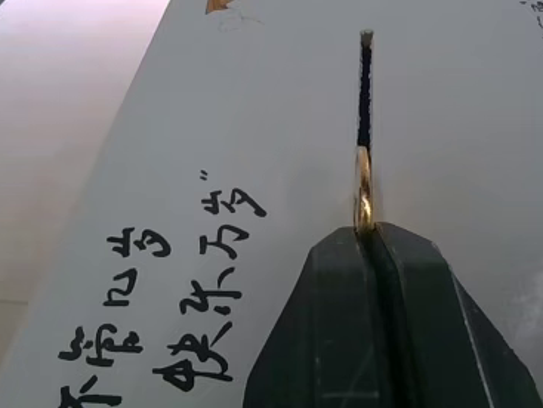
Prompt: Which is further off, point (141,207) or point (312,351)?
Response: point (141,207)

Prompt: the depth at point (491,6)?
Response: 15.4 centimeters

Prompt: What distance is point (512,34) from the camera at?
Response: 14.6 centimeters

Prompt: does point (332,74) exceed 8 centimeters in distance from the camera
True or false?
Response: true

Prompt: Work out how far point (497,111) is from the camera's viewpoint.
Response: 12.7 centimeters

